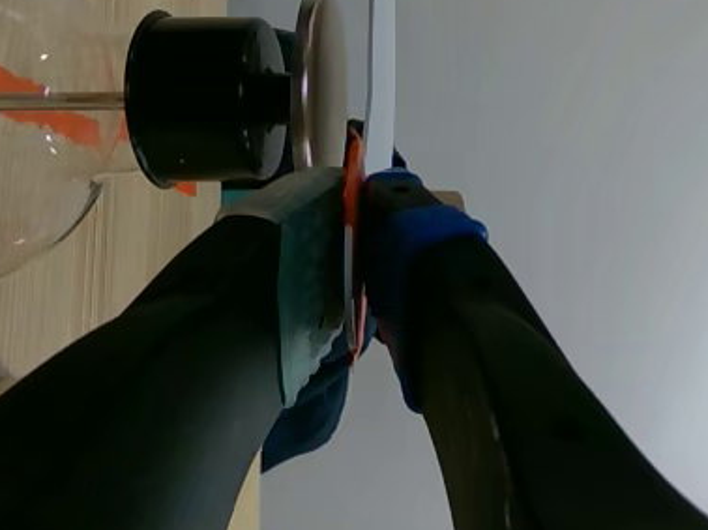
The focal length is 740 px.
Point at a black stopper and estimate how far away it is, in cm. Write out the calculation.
Location: (208, 83)
Edge pixels: (126, 99), (289, 99)
Apparent span = 289 − 126 = 163 px
Actual span ≈ 3.3 cm
Depth = focal length × actual span / apparent span = 740 × 3.3 / 163 = 15.0 cm
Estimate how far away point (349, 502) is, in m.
1.667
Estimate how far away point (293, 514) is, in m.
1.688
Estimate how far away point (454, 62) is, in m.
1.057
